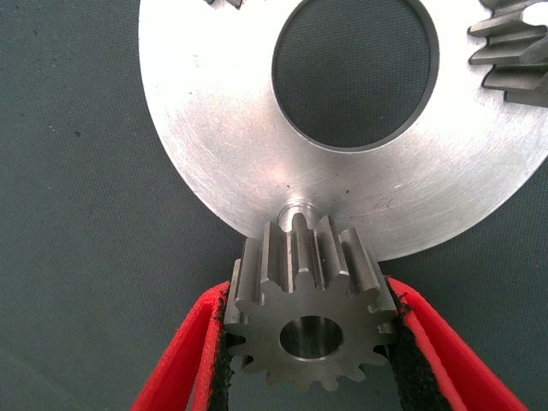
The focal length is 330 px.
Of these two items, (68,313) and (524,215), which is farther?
(68,313)

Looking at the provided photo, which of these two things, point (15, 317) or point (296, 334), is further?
point (15, 317)

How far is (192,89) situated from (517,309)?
0.15m

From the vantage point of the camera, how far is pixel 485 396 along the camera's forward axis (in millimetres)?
60

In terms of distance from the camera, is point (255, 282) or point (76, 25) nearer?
point (255, 282)

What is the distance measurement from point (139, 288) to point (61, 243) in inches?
1.50

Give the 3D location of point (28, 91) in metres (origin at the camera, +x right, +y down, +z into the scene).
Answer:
(-0.090, -0.044, 0.118)

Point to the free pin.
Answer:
(297, 210)

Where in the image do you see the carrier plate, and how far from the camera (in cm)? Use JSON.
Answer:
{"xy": [213, 146], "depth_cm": 11.4}

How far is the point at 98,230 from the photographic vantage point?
0.14m

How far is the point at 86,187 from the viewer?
0.427 feet

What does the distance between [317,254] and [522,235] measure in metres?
0.09

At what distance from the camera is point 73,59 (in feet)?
0.37

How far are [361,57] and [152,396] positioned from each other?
0.355ft

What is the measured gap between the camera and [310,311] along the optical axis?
7.5 centimetres

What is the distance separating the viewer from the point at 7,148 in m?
0.13

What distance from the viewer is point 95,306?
0.15 meters

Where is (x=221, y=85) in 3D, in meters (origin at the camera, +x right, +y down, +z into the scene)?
(-0.018, -0.041, 0.106)

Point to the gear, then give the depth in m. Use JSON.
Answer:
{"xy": [306, 326], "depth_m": 0.087}

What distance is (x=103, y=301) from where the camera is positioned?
0.492 feet
